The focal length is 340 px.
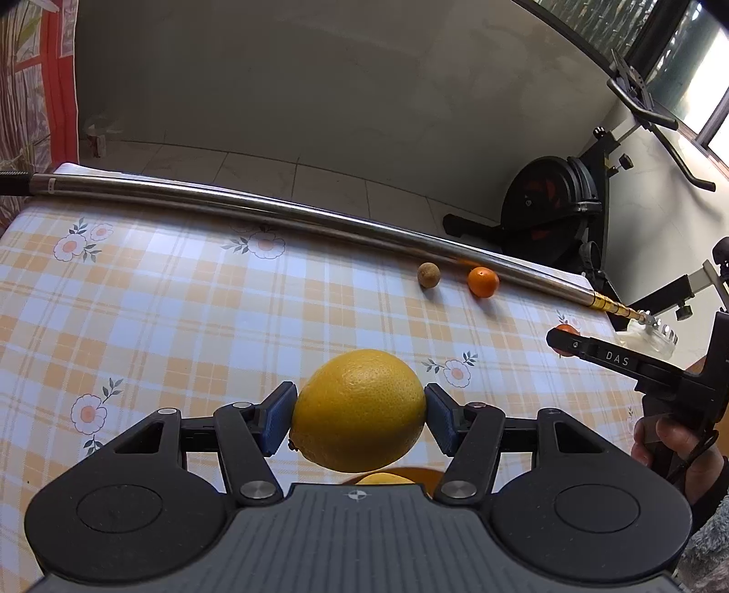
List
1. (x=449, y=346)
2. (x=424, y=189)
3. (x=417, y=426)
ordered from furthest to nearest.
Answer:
(x=424, y=189) → (x=449, y=346) → (x=417, y=426)

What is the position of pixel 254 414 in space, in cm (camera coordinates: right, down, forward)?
(-3.3, 3.4, 10.2)

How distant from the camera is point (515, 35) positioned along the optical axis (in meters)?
0.86

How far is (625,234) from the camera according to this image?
101.5 centimetres

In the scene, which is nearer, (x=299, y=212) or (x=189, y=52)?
(x=299, y=212)

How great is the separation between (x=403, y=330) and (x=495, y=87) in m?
1.24

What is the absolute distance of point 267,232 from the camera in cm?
34.9

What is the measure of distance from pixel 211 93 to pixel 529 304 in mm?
1277

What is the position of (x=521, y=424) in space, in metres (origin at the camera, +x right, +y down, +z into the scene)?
(0.049, 0.035, 0.090)

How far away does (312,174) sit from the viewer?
1317 mm

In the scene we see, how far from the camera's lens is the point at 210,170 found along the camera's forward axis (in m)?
1.13

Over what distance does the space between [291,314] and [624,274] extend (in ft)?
4.24

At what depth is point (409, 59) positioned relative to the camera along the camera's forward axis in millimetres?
979

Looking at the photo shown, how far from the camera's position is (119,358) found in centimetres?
21.6

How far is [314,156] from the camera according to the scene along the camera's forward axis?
1303 millimetres

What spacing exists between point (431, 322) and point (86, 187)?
1.371 ft

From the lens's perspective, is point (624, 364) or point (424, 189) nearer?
point (624, 364)

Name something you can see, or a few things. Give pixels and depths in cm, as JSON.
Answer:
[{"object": "checked tablecloth", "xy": [182, 318], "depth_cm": 25.7}, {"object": "large yellow lemon", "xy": [359, 411], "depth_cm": 11.2}]
